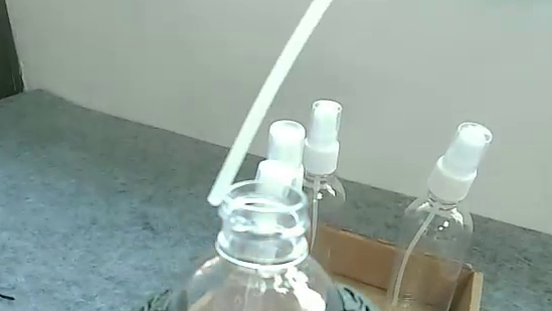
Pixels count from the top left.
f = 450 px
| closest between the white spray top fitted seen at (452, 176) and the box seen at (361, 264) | the white spray top fitted |
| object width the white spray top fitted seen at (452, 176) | 1.9 cm |
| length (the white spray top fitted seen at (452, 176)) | 4.5 cm |
